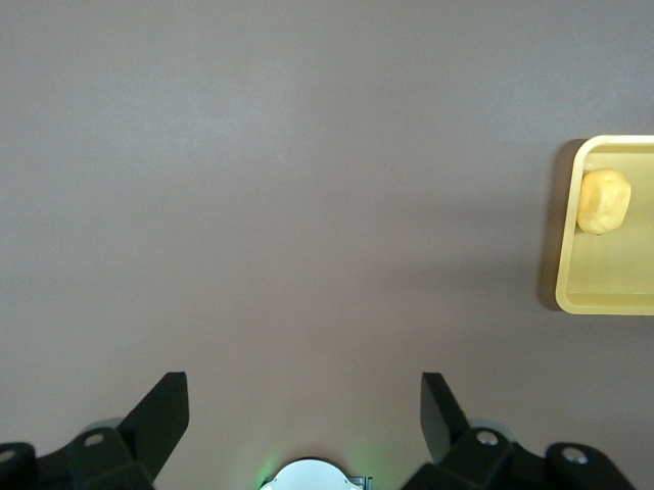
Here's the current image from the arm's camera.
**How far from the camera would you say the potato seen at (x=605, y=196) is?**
around 542 mm

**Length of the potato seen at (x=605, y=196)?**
around 91 mm

